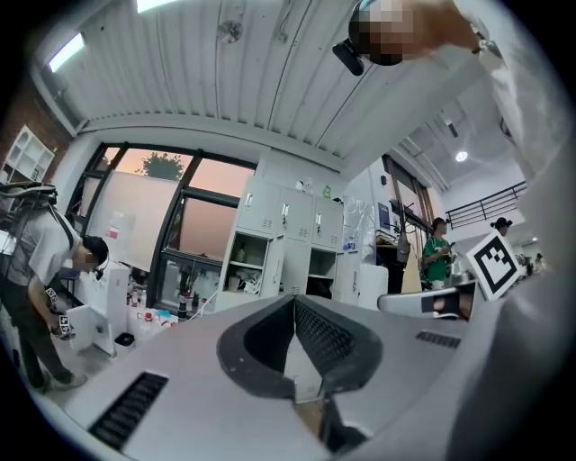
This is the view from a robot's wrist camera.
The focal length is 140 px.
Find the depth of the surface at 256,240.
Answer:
around 1324mm
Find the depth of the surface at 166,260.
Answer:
around 1355mm
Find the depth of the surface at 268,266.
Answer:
around 852mm
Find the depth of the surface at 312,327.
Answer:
around 83mm
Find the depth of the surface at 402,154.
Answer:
around 3201mm
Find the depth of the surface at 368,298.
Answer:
around 912mm
